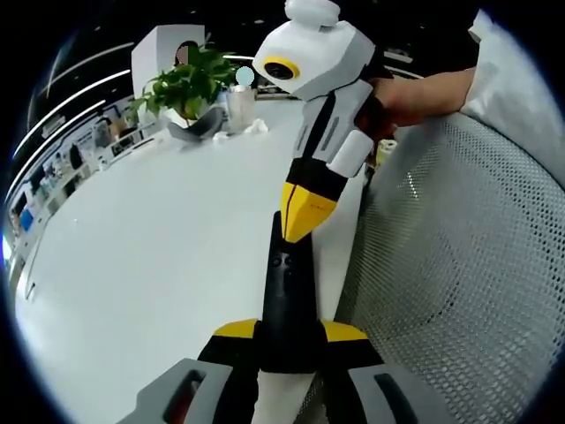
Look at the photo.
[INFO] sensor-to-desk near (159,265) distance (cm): 16.1
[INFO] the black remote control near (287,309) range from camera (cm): 10.9
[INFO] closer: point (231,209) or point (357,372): point (357,372)
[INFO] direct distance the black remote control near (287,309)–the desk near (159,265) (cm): 15.0
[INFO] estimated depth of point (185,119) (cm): 44.3
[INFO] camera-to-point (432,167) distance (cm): 12.5
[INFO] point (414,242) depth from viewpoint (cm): 12.4
